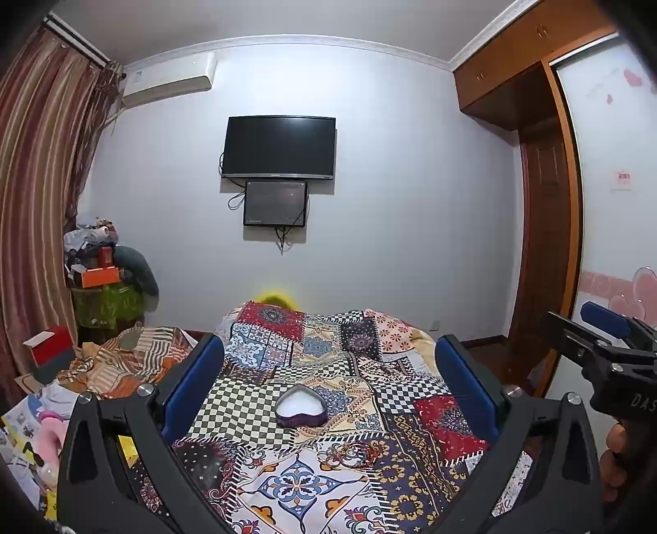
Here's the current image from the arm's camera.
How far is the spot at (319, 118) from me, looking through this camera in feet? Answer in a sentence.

I'd say 4.8ft.

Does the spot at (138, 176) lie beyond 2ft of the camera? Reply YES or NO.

YES.

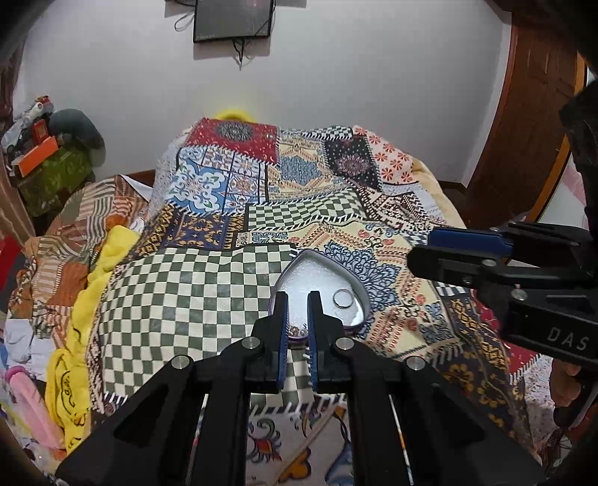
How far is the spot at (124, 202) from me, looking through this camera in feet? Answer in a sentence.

I'd say 2.2ft.

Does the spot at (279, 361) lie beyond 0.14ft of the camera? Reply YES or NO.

YES.

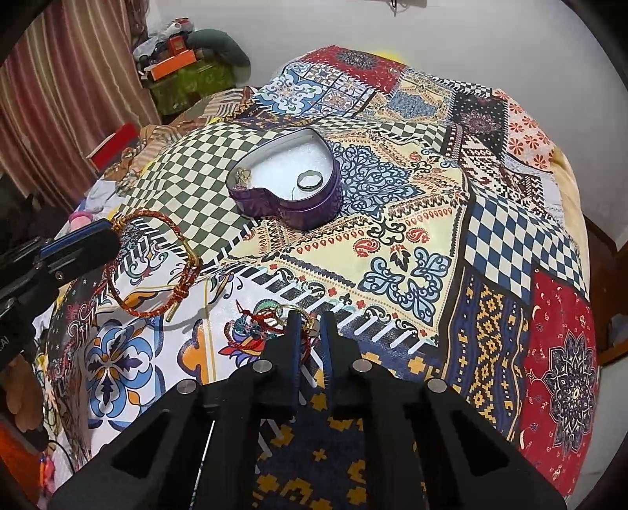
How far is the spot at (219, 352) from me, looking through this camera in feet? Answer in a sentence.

I'd say 0.4ft.

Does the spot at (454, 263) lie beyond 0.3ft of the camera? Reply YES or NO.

YES.

